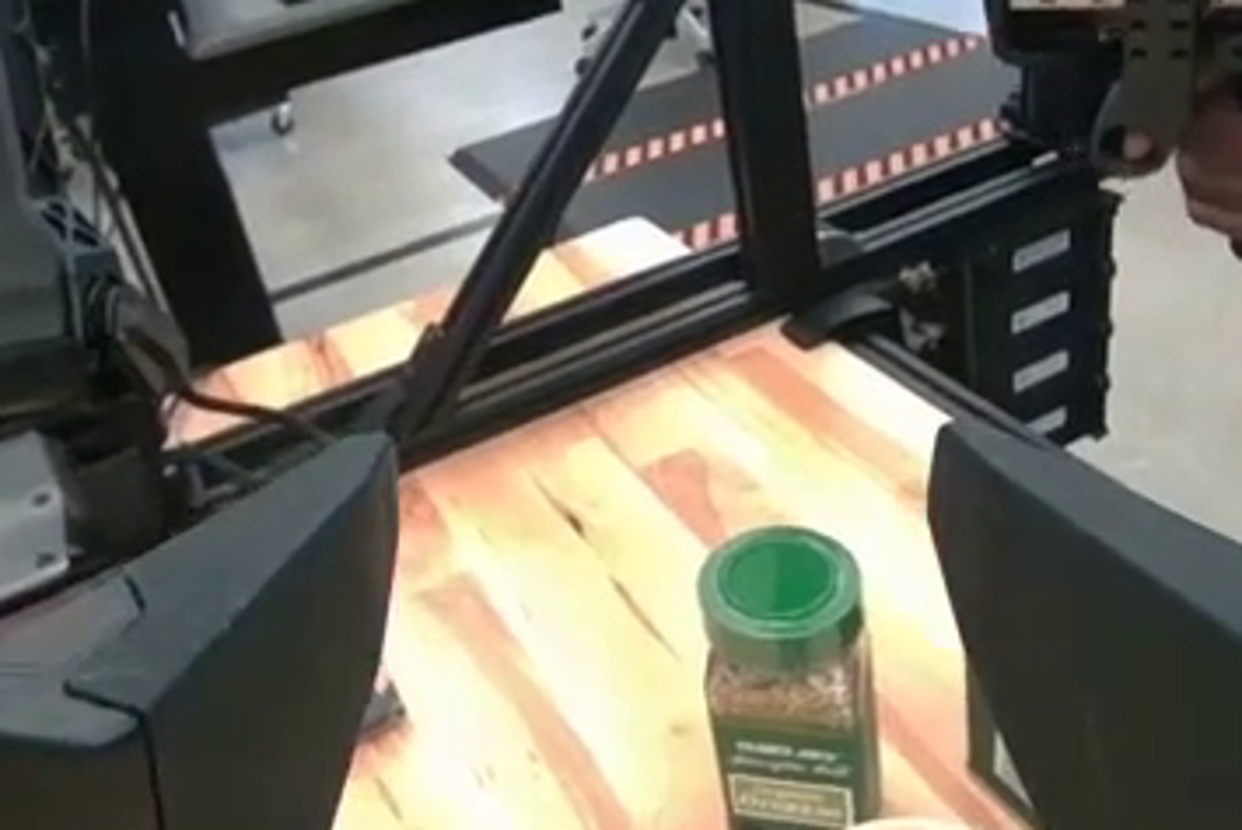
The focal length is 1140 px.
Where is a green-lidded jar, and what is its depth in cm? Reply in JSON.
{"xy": [781, 579], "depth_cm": 31.3}
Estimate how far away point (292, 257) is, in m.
2.651
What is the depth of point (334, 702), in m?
0.086
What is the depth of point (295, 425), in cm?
58.5
